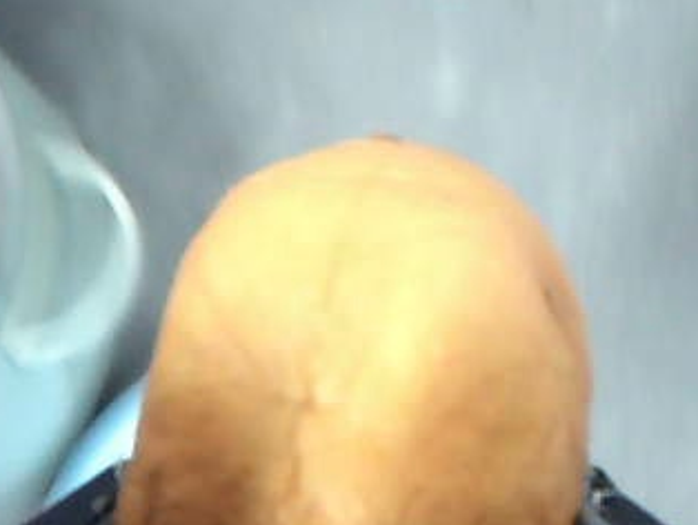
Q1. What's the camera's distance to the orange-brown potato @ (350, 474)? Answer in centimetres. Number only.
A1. 9.1

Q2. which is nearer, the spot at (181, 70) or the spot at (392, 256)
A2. spot at (392, 256)

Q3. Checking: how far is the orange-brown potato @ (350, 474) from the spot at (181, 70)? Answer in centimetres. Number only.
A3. 39.7

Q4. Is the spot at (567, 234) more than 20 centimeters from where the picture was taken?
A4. yes

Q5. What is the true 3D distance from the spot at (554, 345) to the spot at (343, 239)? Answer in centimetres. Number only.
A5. 2.5

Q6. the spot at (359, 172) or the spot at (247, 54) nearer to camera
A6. spot at (359, 172)

